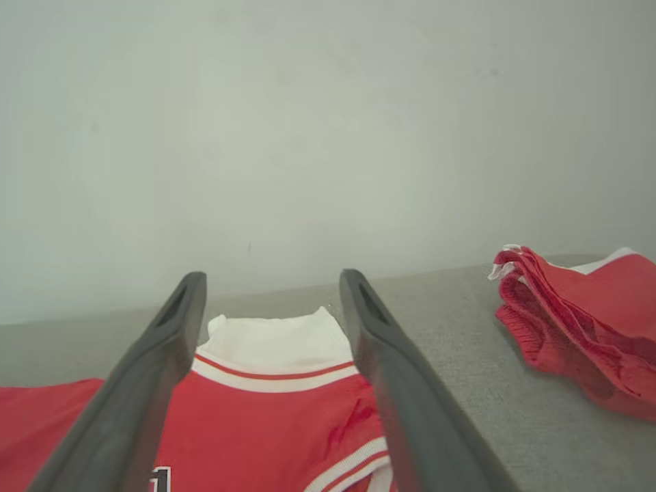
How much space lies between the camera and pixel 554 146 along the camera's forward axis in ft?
1.667

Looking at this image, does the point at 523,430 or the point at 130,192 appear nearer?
the point at 523,430

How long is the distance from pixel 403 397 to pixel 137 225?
0.591 m

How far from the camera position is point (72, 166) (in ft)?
1.670

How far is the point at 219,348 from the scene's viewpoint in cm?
28.9

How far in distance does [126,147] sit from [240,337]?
385mm

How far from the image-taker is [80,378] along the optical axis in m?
0.294

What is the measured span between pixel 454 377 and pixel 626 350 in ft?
0.332

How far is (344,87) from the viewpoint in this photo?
18.78 inches

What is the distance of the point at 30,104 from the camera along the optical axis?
1.554 ft

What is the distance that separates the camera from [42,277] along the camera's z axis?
585 mm

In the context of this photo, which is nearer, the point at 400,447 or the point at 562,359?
the point at 400,447

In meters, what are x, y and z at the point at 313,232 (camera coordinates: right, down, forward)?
(-0.023, -0.021, 0.553)

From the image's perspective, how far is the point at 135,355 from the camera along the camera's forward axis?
70 millimetres

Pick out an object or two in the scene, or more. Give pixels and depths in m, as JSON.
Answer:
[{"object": "garment", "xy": [272, 341], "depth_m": 0.309}]

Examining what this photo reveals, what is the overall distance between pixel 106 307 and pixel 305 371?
0.547 m

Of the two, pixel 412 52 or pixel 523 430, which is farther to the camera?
pixel 412 52

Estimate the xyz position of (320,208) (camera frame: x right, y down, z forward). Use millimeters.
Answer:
(-12, -58, 539)
